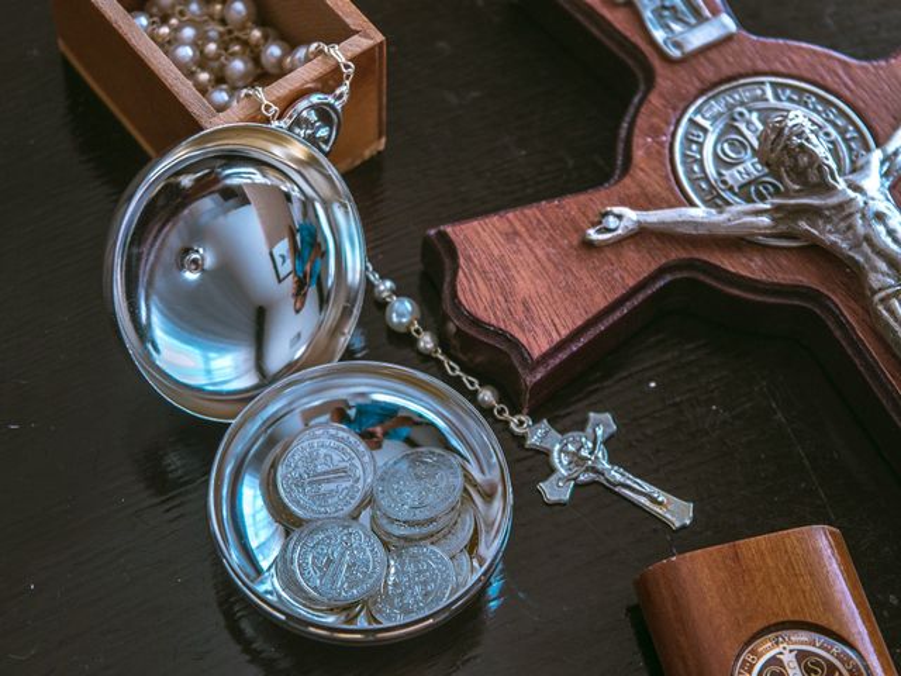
the silver crucifix pendant at (599, 469) major axis length:
0.04 meters.
spatial distance the polished metal lid at (235, 265) to the silver round case at (352, 410):
0.04 meters.
grip width for the silver round case at (352, 410):
0.06 meters.
the silver crucifix pendant at (599, 469) span across:
0.02 meters.
